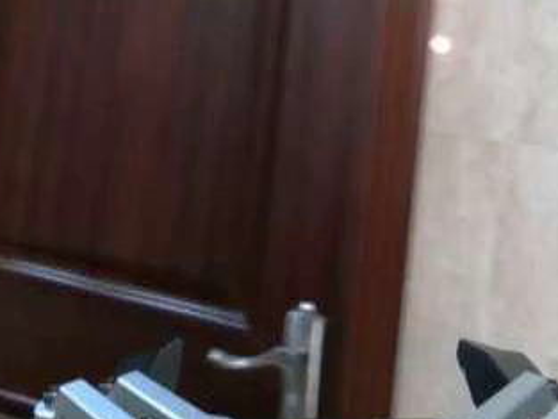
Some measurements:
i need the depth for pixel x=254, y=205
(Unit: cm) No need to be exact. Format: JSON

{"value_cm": 73}

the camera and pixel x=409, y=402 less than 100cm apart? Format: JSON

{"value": true}

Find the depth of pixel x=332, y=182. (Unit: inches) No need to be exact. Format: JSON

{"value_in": 28}

